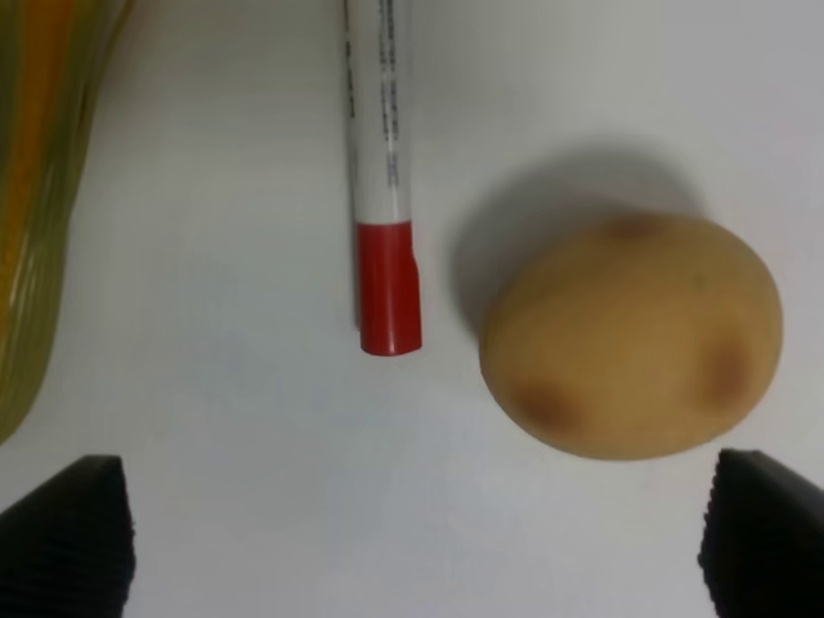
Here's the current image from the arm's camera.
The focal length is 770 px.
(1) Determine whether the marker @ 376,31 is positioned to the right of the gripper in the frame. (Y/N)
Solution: N
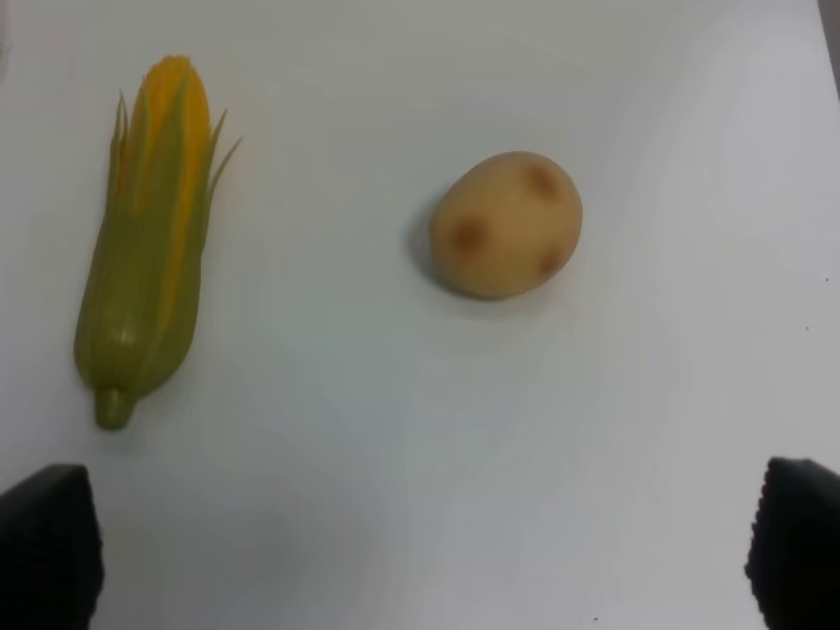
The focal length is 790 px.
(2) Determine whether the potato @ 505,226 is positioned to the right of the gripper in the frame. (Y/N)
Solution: Y
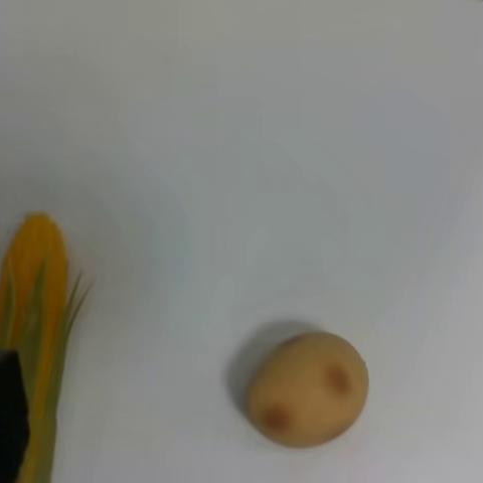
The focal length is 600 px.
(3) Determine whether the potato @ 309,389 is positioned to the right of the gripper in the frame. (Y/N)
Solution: Y
